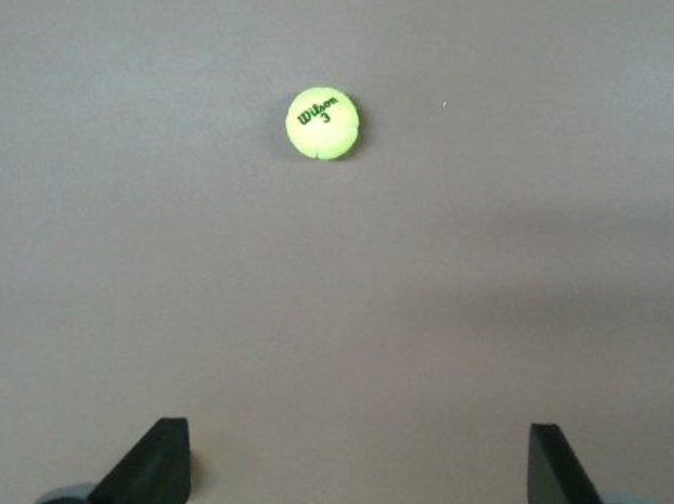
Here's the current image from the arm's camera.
sideways and up-down gripper shift to the ball seen at (323, 116) - 0.057 meters to the left, 0.141 meters up
TCP approach offset of the ball seen at (323, 116) - 0.378 meters
